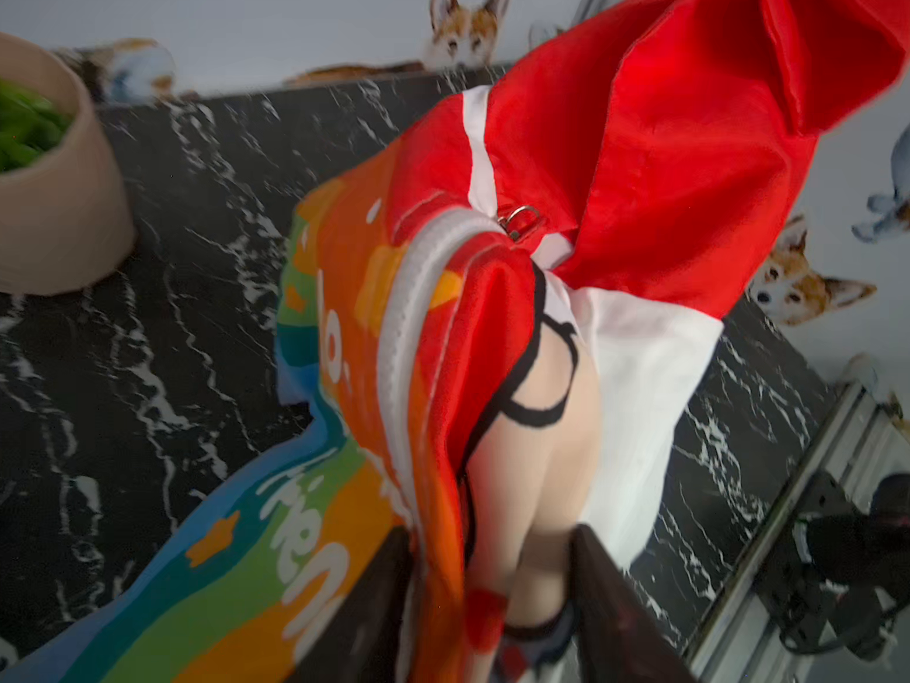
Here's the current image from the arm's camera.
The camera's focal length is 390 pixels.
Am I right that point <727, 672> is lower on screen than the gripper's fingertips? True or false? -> True.
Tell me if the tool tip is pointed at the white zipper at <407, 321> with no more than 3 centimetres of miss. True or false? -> False.
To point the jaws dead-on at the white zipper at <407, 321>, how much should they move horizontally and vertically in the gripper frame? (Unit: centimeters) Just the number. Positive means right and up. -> -1.9, 5.0
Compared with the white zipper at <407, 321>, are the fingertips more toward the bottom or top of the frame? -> Bottom.
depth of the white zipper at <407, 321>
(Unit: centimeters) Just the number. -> 8.5
